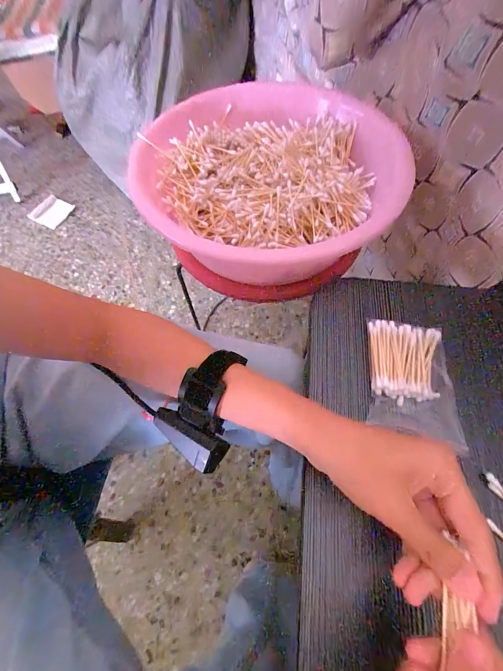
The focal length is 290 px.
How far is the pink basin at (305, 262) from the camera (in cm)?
42.7
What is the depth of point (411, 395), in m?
0.262
